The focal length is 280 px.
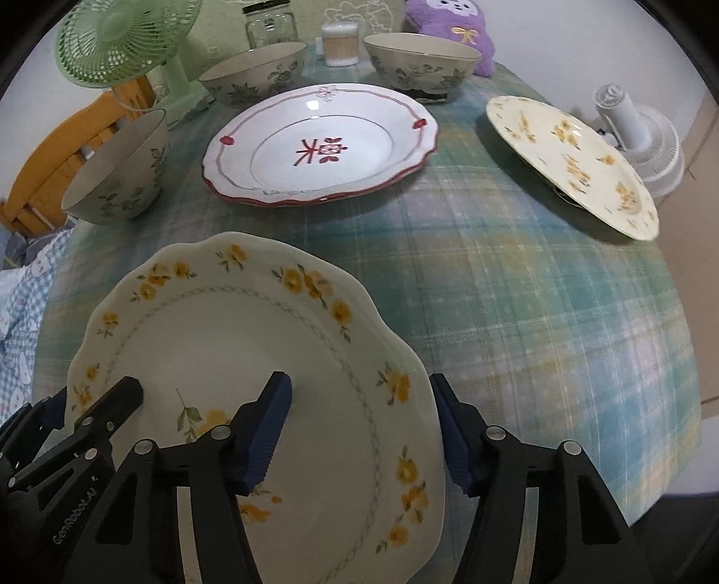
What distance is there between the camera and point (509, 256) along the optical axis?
156 mm

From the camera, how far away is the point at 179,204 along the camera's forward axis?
0.629ft

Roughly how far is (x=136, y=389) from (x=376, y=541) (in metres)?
0.145

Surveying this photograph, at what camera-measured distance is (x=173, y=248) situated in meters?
0.125

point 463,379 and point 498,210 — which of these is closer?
point 463,379

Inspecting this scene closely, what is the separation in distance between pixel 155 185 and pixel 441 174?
233mm

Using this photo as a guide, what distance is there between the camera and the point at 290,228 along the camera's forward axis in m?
0.170

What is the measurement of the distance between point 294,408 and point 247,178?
16.0 cm

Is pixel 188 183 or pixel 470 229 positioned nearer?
pixel 470 229

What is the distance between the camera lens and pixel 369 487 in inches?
3.86

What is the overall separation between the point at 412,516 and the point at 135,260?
252mm

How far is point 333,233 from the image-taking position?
0.167 m

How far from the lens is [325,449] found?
0.360 feet

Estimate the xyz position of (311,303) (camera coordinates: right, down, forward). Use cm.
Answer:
(-2.0, -0.2, 12.0)

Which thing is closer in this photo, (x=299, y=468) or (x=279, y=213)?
(x=299, y=468)

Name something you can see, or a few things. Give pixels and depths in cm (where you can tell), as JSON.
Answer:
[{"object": "red-patterned plate", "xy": [322, 144], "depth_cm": 19.7}, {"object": "cotton-swab tub", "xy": [342, 45]}, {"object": "scalloped yellow-flower plate", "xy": [225, 332], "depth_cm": 13.1}, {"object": "white fan", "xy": [637, 134]}]

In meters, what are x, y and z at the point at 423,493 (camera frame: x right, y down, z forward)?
(0.024, 0.067, 0.081)

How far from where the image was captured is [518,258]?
0.509ft
